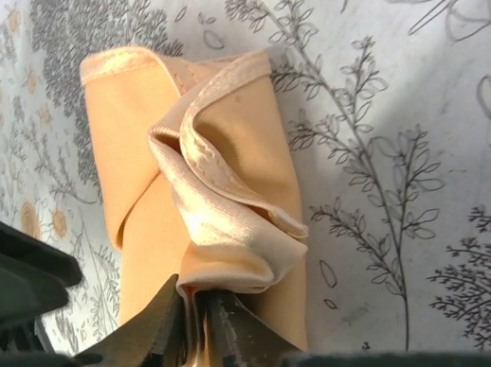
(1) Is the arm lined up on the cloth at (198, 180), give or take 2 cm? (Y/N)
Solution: N
